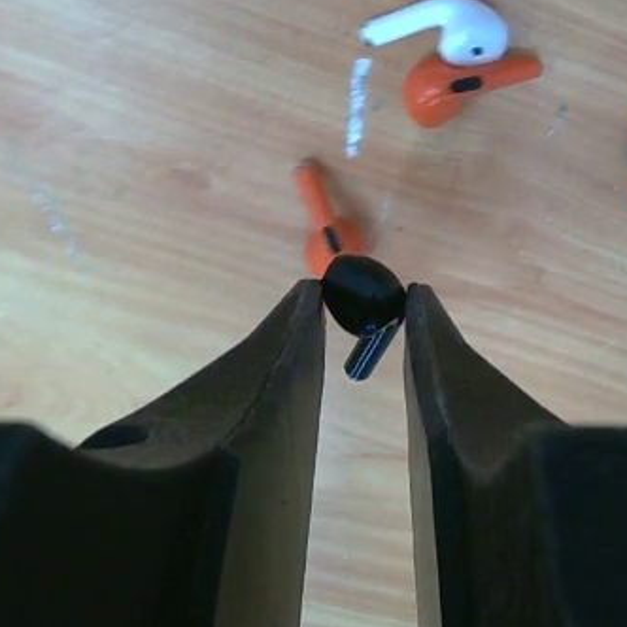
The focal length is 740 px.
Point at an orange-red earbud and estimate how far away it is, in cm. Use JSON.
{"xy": [437, 87], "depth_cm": 17.0}
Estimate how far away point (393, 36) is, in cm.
17.1
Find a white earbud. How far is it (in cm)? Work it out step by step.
Pixel: (471, 27)
Endpoints: (388, 14), (507, 42)
Span in the image = √((507 - 388)² + (42 - 14)²) = 122 px
Physical span ≈ 2.8 cm
Distance from the camera = focal length · physical span / span in the image = 740 · 2.8 / 122 = 17.0 cm
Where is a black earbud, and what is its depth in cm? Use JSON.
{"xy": [361, 291], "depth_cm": 14.0}
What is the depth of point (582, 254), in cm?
20.3
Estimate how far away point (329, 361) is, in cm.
22.1
